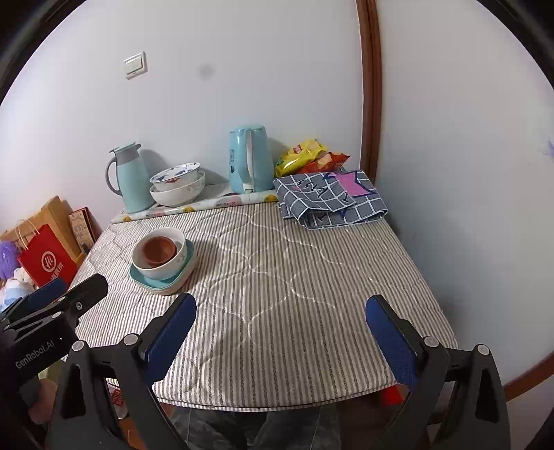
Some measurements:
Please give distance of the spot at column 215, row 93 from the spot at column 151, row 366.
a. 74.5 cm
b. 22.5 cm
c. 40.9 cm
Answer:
a.
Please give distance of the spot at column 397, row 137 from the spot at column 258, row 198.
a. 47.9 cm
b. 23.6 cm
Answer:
a.
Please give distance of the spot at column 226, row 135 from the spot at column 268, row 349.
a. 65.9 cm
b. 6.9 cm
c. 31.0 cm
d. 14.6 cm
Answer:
a.
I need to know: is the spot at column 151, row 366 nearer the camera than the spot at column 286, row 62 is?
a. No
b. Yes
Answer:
b.
